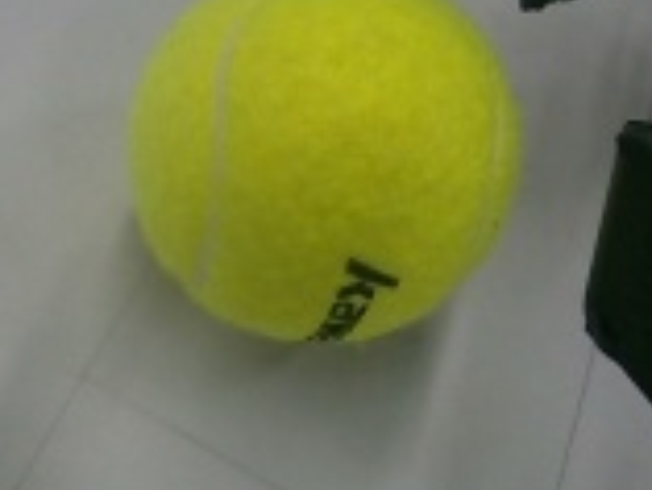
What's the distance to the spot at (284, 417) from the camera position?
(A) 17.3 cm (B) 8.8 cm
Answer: (A)
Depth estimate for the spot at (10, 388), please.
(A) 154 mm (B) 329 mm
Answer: (A)
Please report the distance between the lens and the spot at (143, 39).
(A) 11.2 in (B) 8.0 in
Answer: (B)
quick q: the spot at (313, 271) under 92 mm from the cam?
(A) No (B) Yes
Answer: (A)
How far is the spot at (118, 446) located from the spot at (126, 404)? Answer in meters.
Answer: 0.008 m
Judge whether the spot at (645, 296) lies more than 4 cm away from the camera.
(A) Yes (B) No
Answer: (A)
